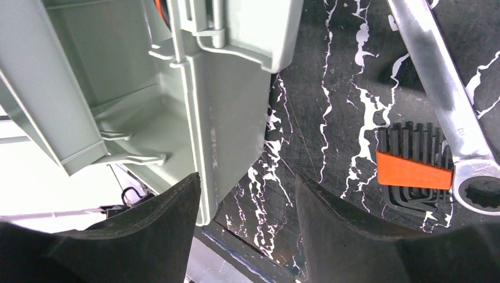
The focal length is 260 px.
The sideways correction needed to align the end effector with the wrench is 14.8 centimetres right.
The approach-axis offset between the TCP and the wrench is 0.7 centimetres.
